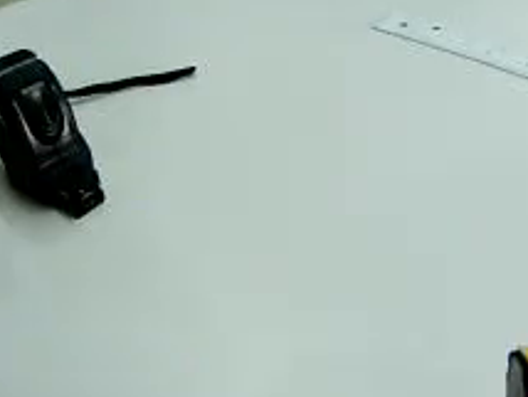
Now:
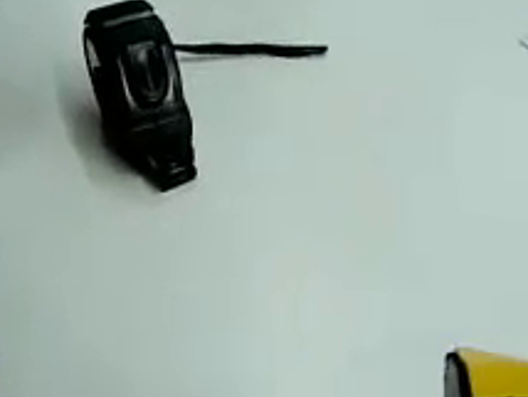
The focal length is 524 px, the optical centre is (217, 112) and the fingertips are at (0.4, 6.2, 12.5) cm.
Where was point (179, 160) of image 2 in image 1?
[86, 186]
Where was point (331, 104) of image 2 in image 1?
[215, 116]
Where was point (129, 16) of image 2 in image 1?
[16, 64]
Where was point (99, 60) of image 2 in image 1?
out of view
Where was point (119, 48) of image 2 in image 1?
[13, 93]
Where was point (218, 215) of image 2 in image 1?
[133, 228]
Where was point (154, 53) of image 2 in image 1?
[45, 91]
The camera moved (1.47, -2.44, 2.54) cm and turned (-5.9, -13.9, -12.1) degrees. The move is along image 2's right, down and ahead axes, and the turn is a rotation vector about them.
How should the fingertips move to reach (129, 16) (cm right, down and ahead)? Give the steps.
In image 1: (16, 64)
Lens distortion: too large to triangulate
Estimated depth ≈ 29.5 cm
Right of the camera = (x − centre x) × depth ÷ focal length = (129 − 217) × 29.5 ÷ 524 = -5.0 cm
Down from the camera = (y − centre y) × depth ÷ focal length = (16 − 112) × 29.5 ÷ 524 = -5.4 cm
Offset = (right, down, depth) − fingertips = (-5.0, -5.4, 29.5) − (0.4, 6.2, 12.5) = (-5.4, -11.6, 17.0) cm
If I closed now, would that point be between the fingertips? no
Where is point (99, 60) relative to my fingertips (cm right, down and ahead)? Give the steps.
In image 1: out of view, so can't triangulate
Estimated depth ≈ 29.3 cm
Right of the camera = (x − centre x) × depth ÷ focal length = (99 − 217) × 29.3 ÷ 524 = -6.6 cm
Down from the camera = (y − centre y) × depth ÷ focal length = (60 − 112) × 29.3 ÷ 524 = -2.9 cm
Offset = (right, down, depth) − fingertips = (-6.6, -2.9, 29.3) − (0.4, 6.2, 12.5) = (-7.0, -9.1, 16.8) cm
If I closed now, would that point be between the fingertips? no
